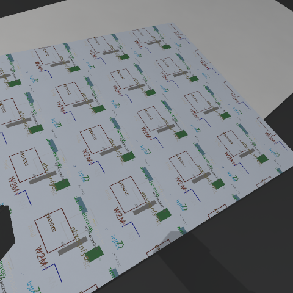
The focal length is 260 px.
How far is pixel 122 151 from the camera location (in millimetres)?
206

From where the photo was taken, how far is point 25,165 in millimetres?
187

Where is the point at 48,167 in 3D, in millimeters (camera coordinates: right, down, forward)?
(-69, 14, 189)

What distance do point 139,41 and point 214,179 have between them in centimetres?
16.9

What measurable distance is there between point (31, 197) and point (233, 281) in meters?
0.142

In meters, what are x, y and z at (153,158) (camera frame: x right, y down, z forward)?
(0.005, 0.009, 0.207)

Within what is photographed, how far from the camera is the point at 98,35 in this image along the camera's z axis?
277mm

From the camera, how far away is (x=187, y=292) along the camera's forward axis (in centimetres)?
16.1

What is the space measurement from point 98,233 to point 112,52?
17.7cm

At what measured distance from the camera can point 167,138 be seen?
219mm

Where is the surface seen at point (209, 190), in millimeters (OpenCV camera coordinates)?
(48, 34, 199)

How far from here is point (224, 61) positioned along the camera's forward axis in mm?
289

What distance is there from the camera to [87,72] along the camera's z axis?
0.245 m

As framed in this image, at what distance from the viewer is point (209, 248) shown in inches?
6.99

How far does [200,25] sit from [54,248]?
0.946ft

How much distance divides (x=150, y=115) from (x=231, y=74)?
0.112 m

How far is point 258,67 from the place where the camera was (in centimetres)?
29.3
